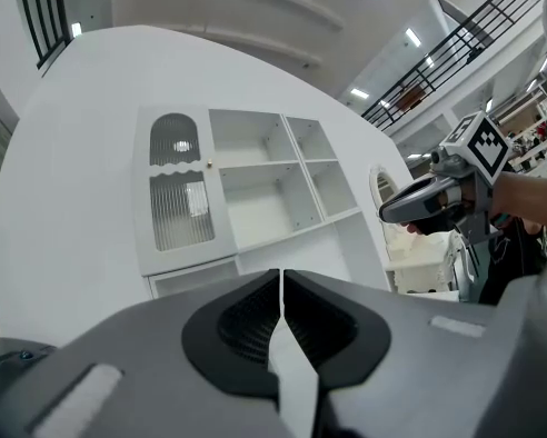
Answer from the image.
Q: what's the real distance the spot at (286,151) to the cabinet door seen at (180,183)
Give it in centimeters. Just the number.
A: 54.8
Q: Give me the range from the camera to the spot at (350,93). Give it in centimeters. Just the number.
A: 413.6
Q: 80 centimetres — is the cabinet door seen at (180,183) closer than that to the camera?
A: yes
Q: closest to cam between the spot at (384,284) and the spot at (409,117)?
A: spot at (384,284)
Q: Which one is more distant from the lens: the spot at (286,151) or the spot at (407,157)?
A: spot at (407,157)
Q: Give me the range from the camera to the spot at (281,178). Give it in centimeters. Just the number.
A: 89.8
